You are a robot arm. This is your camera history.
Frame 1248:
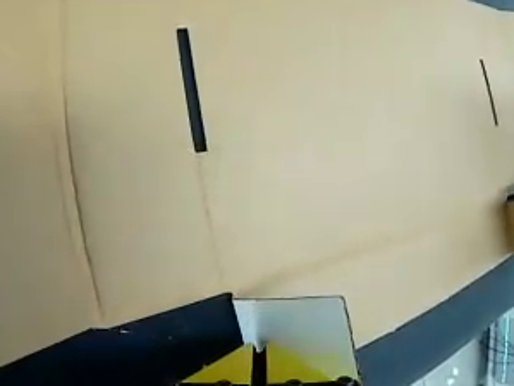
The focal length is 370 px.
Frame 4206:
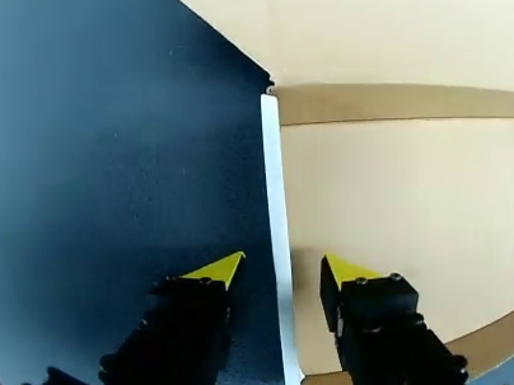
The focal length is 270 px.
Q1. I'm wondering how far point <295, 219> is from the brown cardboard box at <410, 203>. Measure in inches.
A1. 2.3

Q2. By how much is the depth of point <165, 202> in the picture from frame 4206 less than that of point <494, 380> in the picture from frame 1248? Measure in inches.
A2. 47.0

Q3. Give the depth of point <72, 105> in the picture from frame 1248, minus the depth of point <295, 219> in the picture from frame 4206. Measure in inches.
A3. -1.0

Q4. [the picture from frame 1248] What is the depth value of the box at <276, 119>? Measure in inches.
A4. 5.0

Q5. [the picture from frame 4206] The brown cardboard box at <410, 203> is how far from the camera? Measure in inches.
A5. 4.6

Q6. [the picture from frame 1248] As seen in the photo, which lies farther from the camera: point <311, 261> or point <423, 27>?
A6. point <423, 27>

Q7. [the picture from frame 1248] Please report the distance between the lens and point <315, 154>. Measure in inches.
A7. 5.2

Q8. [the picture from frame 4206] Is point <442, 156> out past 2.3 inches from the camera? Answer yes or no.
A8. Yes

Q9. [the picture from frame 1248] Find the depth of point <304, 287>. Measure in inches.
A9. 5.0

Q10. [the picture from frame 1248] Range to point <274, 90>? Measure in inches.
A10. 5.0

